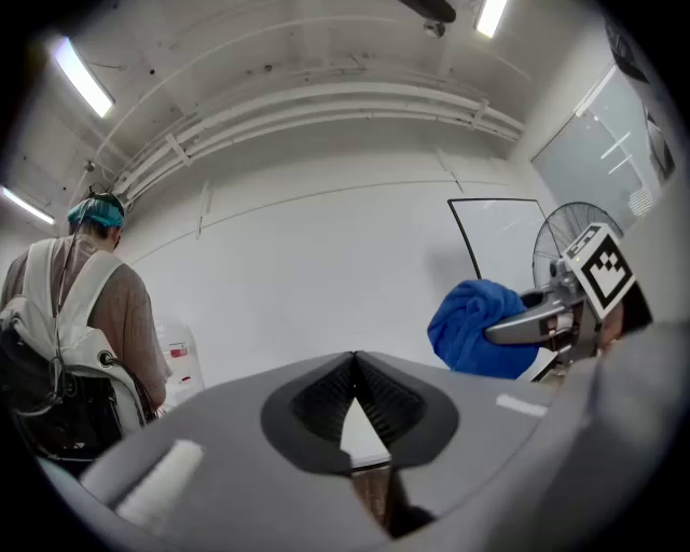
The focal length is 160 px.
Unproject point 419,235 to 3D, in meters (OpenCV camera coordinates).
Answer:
(0.547, -0.287, 1.132)

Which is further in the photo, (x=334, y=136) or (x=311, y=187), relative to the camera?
(x=334, y=136)

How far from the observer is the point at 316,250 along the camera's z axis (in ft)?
3.60

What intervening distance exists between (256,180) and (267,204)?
357mm

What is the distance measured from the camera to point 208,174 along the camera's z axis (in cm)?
131.0

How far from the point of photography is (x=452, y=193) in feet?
4.11

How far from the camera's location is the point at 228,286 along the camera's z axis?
3.376ft

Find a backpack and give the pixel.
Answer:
(79, 336)

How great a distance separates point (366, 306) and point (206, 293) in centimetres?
119.8

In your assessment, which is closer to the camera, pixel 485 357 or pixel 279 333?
pixel 485 357

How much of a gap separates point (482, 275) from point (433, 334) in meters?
0.94

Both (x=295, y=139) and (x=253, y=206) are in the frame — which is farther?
(x=295, y=139)

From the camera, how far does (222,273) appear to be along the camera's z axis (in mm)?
1052

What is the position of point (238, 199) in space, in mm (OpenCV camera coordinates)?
(-952, -655, 1206)

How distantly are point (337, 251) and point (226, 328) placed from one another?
3.131 feet

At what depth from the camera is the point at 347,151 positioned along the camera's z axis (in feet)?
4.46

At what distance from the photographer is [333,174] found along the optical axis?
4.175 ft

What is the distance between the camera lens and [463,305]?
0.19m
